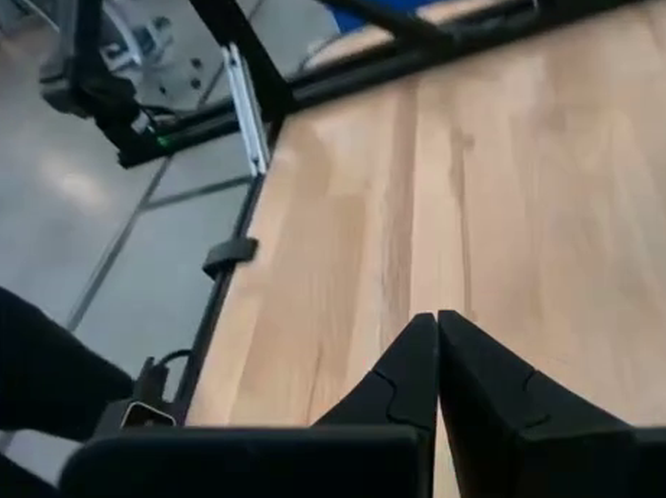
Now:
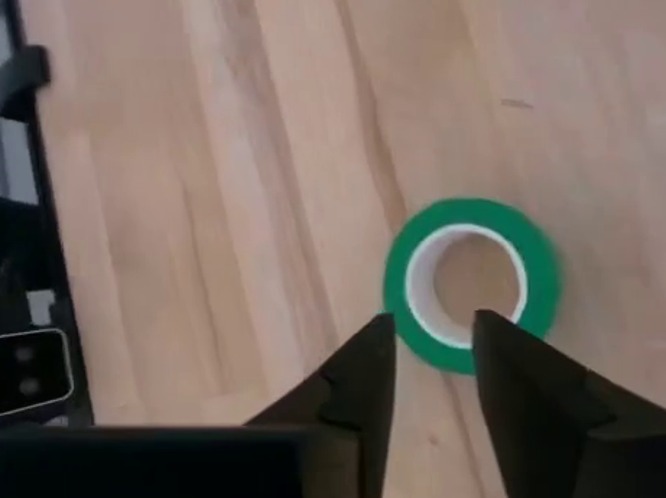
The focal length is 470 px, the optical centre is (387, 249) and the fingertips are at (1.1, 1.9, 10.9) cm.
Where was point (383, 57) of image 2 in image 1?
[484, 297]
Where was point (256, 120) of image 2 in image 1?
[389, 323]
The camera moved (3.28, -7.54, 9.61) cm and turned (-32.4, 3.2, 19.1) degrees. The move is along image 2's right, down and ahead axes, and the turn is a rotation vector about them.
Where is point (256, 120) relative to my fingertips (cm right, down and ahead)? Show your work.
Match in image 1: (389, 323)
Lens distortion: small
With the camera's turn undone = (389, 323) rotated by (32.4, -3.2, -19.1) degrees = (340, 50)
Disparity in x = 340 - 256 = 84 px
Pixels from centre = 340 - 387 = -47 px
Depth = (focal length * move right - pixels from centre * move ahead) / disparity = (470 * 3.28 - (-47) * 9.61) / 84 = (1541.6 - (-451.67)) / 84 = 1993.27 / 84 = 23.7 cm
Right of the camera = (x - centre x) * depth / focal length = (256 - 387) * 23.7 / 470 = -6.6 cm
Down from the camera = (y - centre y) * depth / focal length = (120 - 249) * 23.7 / 470 = -6.5 cm
From the fingertips = (right, down, depth) - fingertips = (-6.6, -6.5, 23.7) - (1.1, 1.9, 10.9) = (-7.7, -8.4, 12.8) cm
Between the fingers? no
